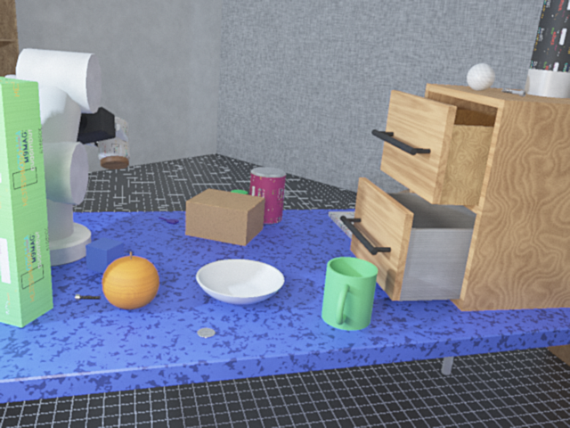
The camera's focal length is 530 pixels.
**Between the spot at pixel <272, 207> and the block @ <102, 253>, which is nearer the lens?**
block @ <102, 253>

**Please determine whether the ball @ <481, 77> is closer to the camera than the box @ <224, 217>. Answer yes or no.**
Yes

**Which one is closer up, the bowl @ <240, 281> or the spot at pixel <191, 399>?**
bowl @ <240, 281>

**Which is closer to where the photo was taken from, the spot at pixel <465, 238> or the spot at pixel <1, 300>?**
spot at pixel <1, 300>

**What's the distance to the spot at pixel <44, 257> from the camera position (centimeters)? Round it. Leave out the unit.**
71

